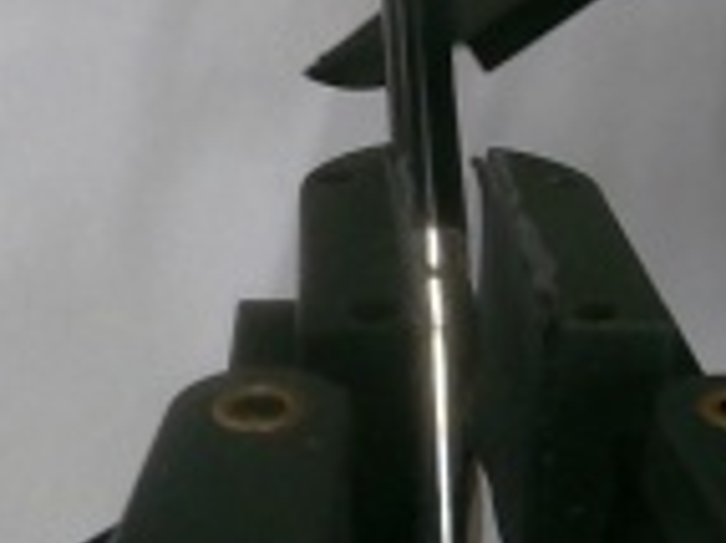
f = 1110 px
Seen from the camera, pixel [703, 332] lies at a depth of 20.2 centimetres.
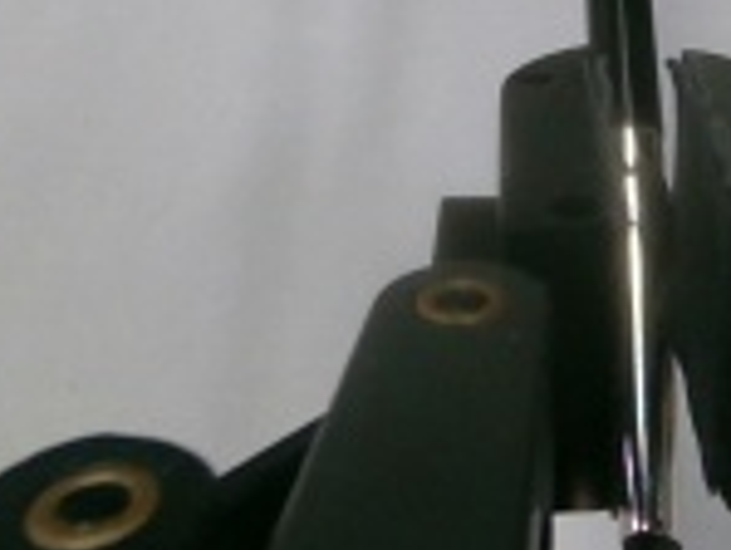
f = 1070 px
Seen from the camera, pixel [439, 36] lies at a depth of 20.9 centimetres.
